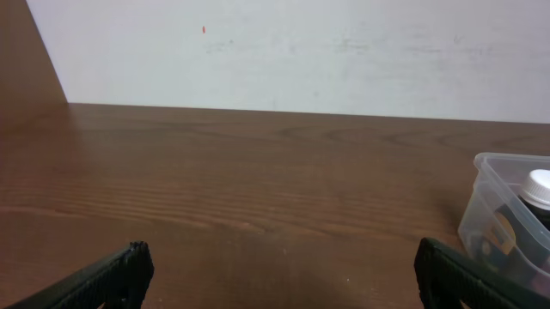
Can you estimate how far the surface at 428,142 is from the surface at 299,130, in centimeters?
23.9 centimeters
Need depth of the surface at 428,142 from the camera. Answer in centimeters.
51.2 centimeters
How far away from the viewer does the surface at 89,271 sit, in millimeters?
69 millimeters
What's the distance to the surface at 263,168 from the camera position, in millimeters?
432 millimeters
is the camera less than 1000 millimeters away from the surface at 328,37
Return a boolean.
True
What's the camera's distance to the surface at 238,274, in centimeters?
27.5 centimeters
